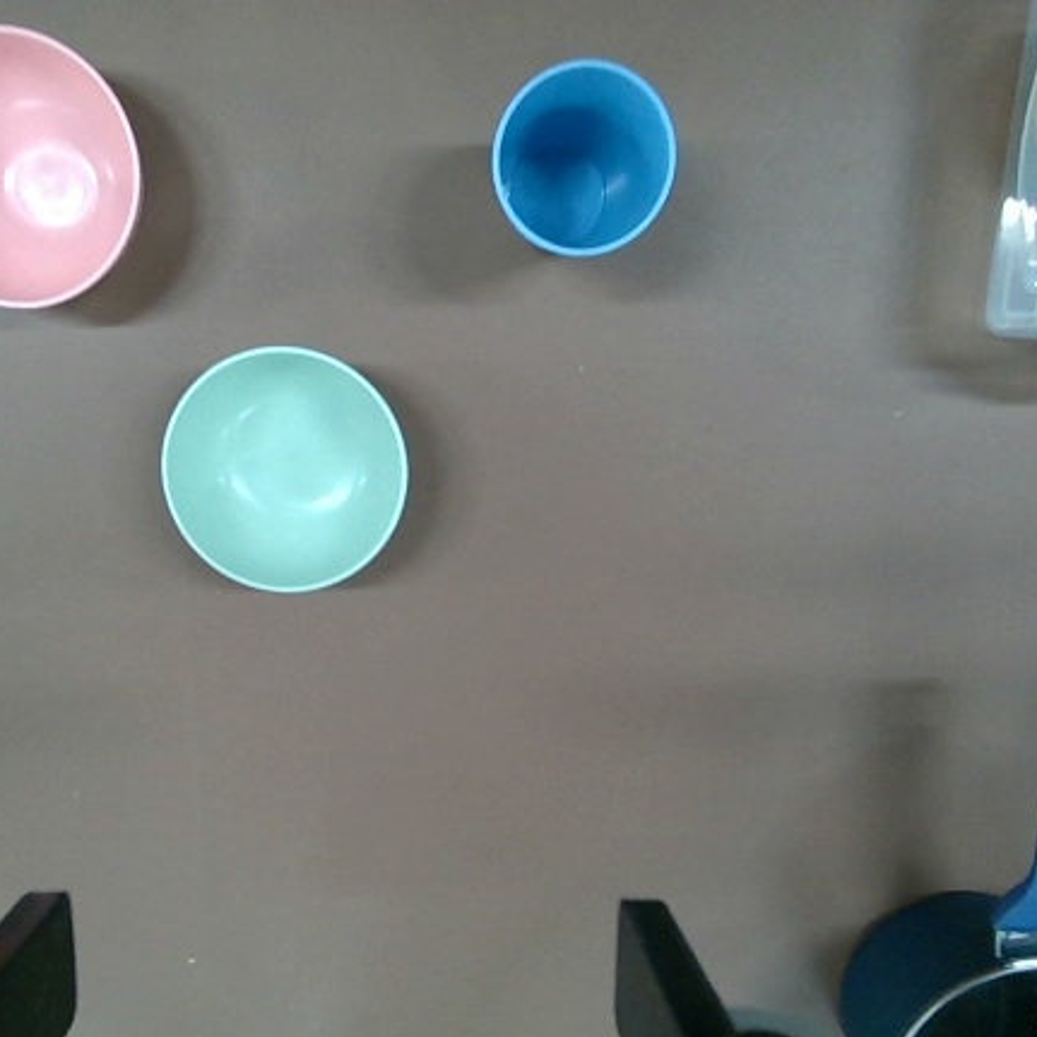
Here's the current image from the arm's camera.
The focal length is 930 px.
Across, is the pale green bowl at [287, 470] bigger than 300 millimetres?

No

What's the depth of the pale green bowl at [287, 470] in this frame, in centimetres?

56.0 centimetres

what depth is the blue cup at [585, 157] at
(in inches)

20.0 inches

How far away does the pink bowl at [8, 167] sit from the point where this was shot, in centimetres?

51.6 centimetres

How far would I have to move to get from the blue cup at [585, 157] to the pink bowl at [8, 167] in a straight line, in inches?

12.6 inches

